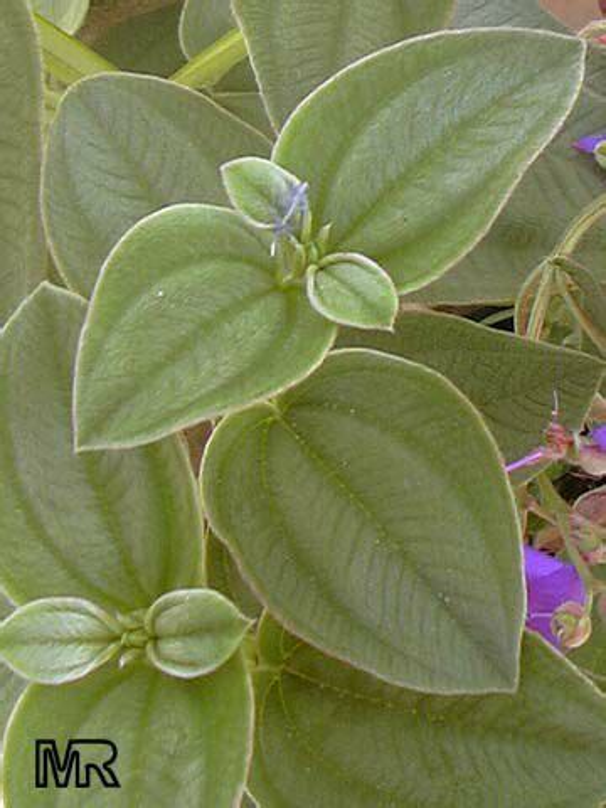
In reality, the green leaf @ (377, 522) is 6.7 cm wide.
Between the plant stem @ (68, 54) and the green leaf @ (377, 522), the one lying at greater depth is the plant stem.
The estimated depth of the purple flower @ (549, 591) from the camera is 47.2 cm.
The green leaf @ (377, 522) lies at a distance from the purple flower @ (549, 591) of about 7.3 cm.
